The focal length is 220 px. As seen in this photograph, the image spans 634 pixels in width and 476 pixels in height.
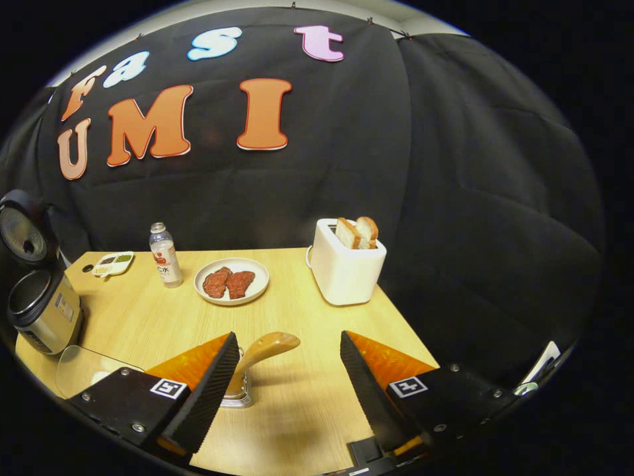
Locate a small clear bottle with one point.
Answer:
(165, 255)

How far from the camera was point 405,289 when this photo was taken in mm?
799

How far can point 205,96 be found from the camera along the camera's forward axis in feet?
1.54

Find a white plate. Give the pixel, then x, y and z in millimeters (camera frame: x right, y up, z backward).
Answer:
(231, 280), at (-224, -128, -519)

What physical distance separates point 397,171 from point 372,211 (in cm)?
20.8

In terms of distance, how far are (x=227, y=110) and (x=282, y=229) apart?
20.26 inches

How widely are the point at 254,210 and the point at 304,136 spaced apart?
0.33 m

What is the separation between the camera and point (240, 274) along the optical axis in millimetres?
547

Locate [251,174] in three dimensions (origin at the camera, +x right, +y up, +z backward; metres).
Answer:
(-0.207, 0.239, -0.645)

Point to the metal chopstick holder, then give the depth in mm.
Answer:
[237, 397], 174 mm

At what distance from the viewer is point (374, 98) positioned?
60.0 cm

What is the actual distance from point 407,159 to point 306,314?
716 mm

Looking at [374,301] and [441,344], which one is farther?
[441,344]

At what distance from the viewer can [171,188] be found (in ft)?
1.92

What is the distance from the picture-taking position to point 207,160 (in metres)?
0.58

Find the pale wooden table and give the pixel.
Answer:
(300,410)

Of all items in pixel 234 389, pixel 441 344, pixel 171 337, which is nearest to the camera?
pixel 234 389

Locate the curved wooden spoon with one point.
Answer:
[263, 350]

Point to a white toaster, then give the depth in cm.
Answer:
(345, 264), 42.7 cm

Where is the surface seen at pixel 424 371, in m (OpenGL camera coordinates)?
(0.059, -0.076, -0.078)

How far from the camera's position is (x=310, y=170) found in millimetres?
681

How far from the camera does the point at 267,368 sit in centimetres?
29.8

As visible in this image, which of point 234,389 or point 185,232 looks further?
point 185,232
